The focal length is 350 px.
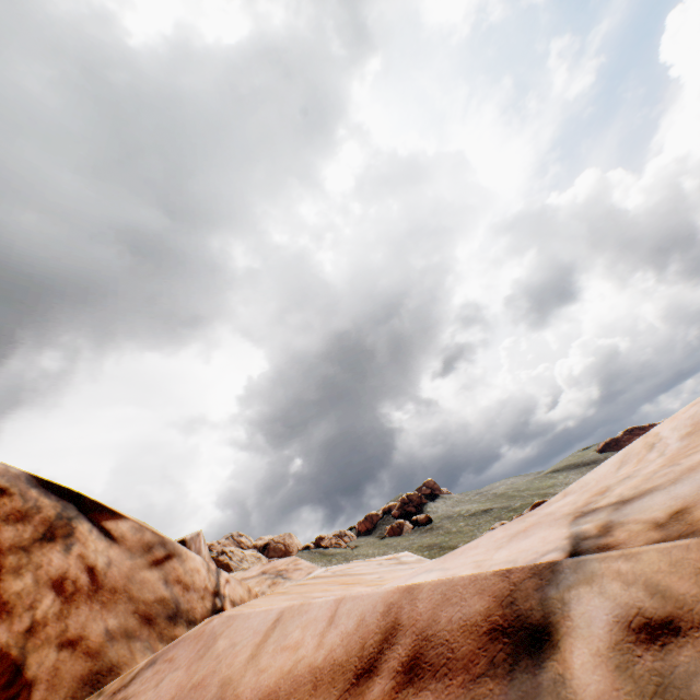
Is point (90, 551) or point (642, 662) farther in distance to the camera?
point (90, 551)

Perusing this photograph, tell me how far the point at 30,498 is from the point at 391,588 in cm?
620

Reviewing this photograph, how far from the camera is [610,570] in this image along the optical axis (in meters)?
1.96

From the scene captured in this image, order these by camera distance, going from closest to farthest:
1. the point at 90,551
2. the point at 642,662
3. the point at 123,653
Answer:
the point at 642,662 < the point at 123,653 < the point at 90,551

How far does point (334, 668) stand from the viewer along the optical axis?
2461 mm

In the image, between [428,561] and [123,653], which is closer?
[123,653]

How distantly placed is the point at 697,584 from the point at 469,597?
123cm

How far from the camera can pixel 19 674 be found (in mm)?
4223

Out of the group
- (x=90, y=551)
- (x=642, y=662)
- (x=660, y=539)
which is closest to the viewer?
(x=642, y=662)

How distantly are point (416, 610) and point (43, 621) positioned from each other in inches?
215

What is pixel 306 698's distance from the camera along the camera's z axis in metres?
2.36

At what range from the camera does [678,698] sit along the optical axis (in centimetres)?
133

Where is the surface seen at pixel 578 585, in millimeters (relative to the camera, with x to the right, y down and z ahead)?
(1295, 1339, 1988)

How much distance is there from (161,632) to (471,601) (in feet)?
20.3

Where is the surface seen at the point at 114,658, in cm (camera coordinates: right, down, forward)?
(-341, 447, 507)

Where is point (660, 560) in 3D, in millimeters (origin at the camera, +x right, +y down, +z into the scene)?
(1643, 1116, 1854)

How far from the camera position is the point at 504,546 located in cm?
368

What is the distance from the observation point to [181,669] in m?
3.74

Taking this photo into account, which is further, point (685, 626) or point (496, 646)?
point (496, 646)

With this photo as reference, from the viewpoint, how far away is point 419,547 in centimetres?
7688

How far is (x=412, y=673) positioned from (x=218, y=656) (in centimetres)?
248

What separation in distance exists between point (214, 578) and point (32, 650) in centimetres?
376

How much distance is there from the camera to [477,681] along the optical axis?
181 centimetres
